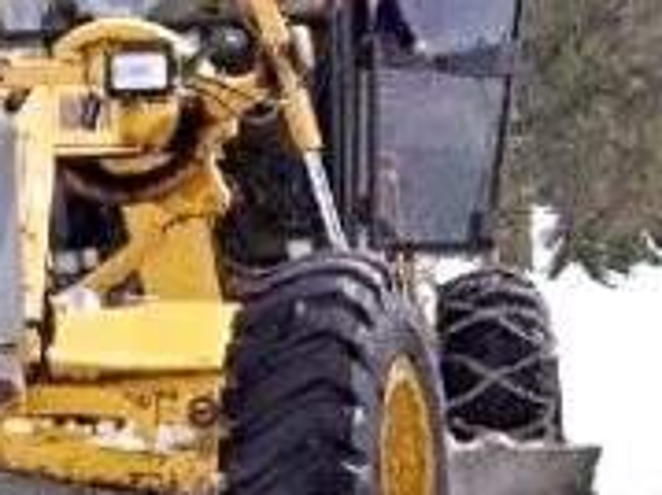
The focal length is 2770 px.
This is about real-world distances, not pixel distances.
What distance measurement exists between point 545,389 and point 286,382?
4165 millimetres

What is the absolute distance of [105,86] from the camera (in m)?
8.55

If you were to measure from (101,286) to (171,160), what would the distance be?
623 millimetres

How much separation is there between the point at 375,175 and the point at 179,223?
1.65 metres

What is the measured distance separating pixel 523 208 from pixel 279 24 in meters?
23.7

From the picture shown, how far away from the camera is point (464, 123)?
38.9 feet

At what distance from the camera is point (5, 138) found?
8.03 meters

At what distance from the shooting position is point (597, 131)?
3210 centimetres

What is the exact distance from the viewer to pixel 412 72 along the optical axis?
11193 millimetres

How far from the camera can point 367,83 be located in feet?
35.1

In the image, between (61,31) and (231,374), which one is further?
(61,31)

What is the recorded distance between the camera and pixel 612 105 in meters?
32.2

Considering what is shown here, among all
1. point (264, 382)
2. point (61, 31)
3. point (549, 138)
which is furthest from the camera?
point (549, 138)

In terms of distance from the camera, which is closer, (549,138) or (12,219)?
(12,219)

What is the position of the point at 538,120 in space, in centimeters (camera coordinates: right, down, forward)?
(240, -148, 3204)

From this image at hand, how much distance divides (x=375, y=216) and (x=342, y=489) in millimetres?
3717

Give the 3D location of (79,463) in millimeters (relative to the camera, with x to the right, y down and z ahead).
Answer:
(-705, 610, 7885)

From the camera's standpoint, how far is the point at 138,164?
9.43m

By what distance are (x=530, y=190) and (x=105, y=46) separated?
79.4ft

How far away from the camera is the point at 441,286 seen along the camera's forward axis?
12426mm

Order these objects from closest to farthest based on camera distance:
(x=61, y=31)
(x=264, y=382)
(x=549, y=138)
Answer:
(x=264, y=382) < (x=61, y=31) < (x=549, y=138)

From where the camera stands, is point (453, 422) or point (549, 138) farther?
point (549, 138)

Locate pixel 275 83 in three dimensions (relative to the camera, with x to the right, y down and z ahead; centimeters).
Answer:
(-19, -58, 978)
